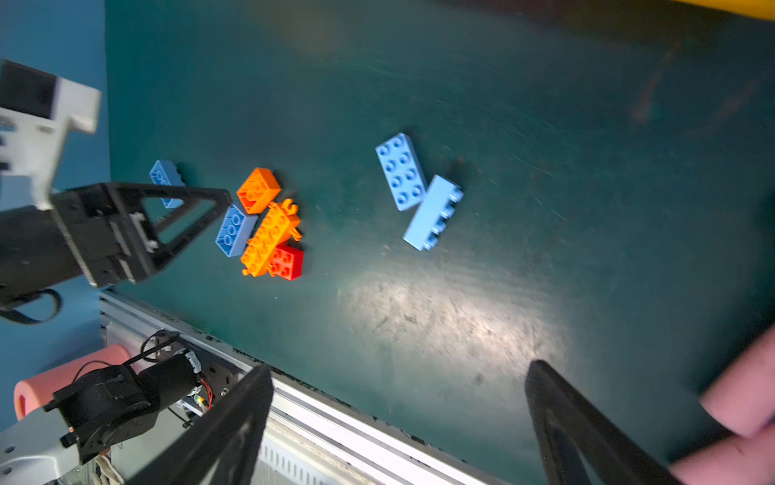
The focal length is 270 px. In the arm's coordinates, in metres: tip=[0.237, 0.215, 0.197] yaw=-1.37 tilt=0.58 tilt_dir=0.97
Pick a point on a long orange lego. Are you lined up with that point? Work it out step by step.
Long orange lego: at (278, 226)
Spot straight below the gripper: (465, 268)
Offset right in the picture ≈ -0.220 m
Offset up in the picture ≈ 0.034 m
Picture right, in the arm's axes = (cos(yaw), sin(yaw)) = (cos(-1.37), sin(-1.37)) = (0.199, -0.980)
Picture up, in the arm's axes = (-sin(yaw), cos(yaw)) = (0.980, 0.199)
Move = offset right · picture right + offset up · picture up = -0.220 · (0.199, -0.980) + 0.034 · (0.980, 0.199) = (-0.010, 0.222) m
Goal = tip + move = (0.237, 0.215) + (-0.010, 0.222) = (0.227, 0.437) m
Distance to move = √((-0.010)² + 0.222²) = 0.222 m
Lined up (within 0.02 m)? 0.222 ≥ 0.02, so no
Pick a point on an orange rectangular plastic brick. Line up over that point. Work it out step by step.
Orange rectangular plastic brick: at (259, 189)
Spot straight below the gripper: (465, 268)
Offset right in the picture ≈ -0.250 m
Offset up in the picture ≈ 0.077 m
Picture right, in the arm's axes = (cos(yaw), sin(yaw)) = (cos(-1.37), sin(-1.37)) = (0.199, -0.980)
Picture up, in the arm's axes = (-sin(yaw), cos(yaw)) = (0.980, 0.199)
Move = offset right · picture right + offset up · picture up = -0.250 · (0.199, -0.980) + 0.077 · (0.980, 0.199) = (0.026, 0.260) m
Goal = tip + move = (0.237, 0.215) + (0.026, 0.260) = (0.263, 0.475) m
Distance to move = √(0.026² + 0.260²) = 0.261 m
Lined up to begin with (within 0.02 m)? 0.261 ≥ 0.02, so no
